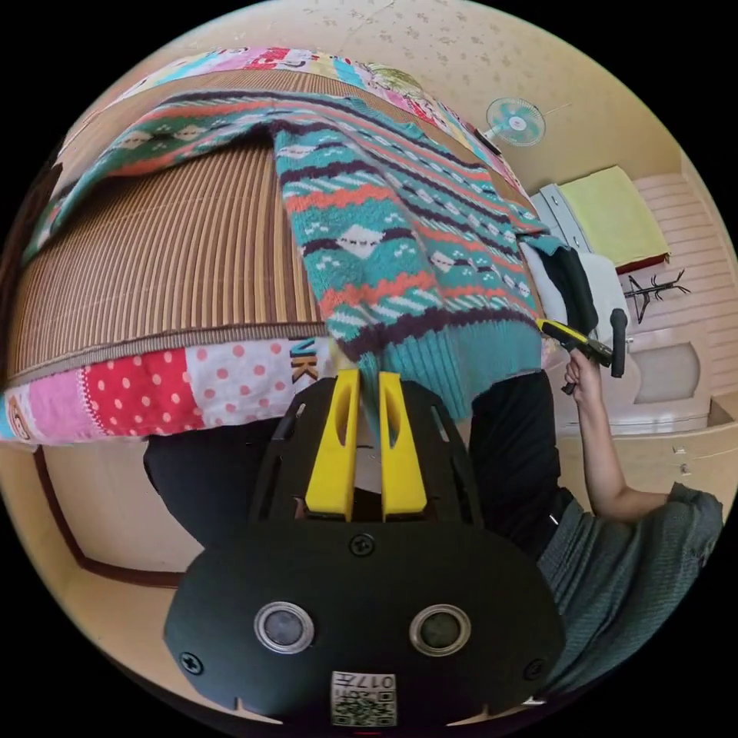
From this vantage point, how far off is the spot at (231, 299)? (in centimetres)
Looks like 16 centimetres.
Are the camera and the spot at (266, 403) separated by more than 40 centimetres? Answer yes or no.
No.
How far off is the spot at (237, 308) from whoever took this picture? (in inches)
I'd estimate 6 inches.
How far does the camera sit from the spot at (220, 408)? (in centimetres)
18 centimetres or so.
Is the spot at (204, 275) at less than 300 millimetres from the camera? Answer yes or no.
Yes.
